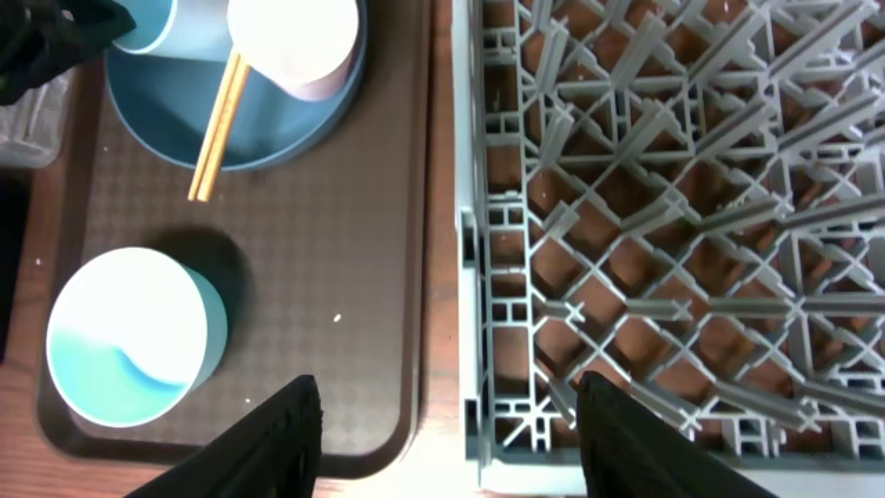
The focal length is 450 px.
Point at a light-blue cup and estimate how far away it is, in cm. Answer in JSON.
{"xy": [136, 336], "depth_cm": 34.8}
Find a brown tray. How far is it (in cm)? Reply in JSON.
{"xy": [302, 241], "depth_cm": 34.5}
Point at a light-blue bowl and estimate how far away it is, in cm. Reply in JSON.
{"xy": [163, 89], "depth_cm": 36.0}
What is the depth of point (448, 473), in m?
0.313
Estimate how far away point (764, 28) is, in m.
0.309
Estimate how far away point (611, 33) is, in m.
0.330
